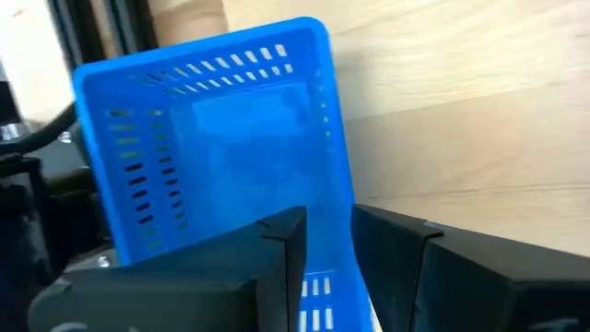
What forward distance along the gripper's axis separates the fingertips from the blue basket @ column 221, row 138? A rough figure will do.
102 millimetres.
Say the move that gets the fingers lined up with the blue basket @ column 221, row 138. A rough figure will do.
62 millimetres left, 5 millimetres up.
